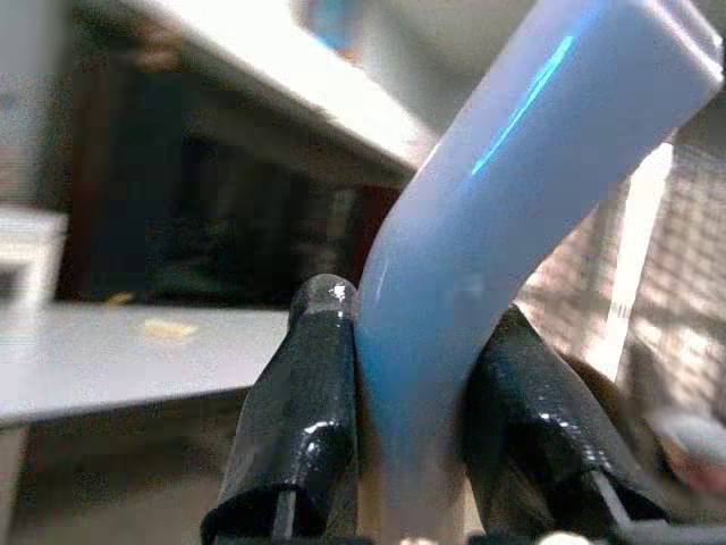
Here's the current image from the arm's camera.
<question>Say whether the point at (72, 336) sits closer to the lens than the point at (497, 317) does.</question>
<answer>no</answer>
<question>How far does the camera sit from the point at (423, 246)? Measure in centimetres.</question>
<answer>6.2 centimeters</answer>
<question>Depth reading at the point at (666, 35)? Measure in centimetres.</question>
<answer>6.7 centimeters</answer>
